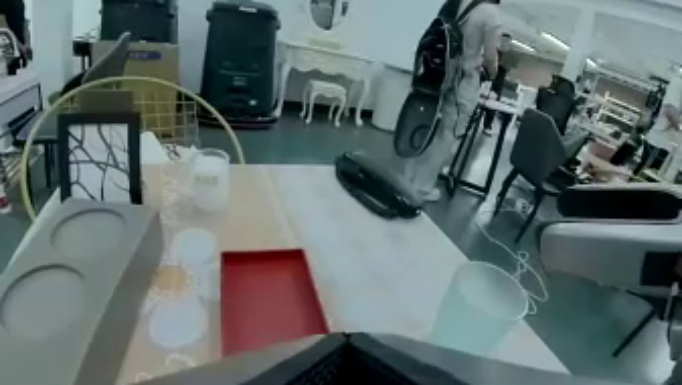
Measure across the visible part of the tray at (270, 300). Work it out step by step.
Physical span ≈ 10.3 cm
Edges: (221, 305), (312, 285)
Apparent span = √((312 − 221)² + (305 − 285)²) = 93 px
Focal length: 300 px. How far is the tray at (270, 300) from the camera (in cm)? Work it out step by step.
Distance from the camera = focal length × physical span / apparent span = 300 × 10.3 / 93 = 33.2 cm
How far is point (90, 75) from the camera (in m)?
0.876
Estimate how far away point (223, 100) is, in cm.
233.0
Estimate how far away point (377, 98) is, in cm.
332.8
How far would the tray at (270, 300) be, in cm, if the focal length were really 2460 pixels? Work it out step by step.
Distance from the camera = focal length × physical span / apparent span = 2460 × 10.3 / 93 = 272.5 cm
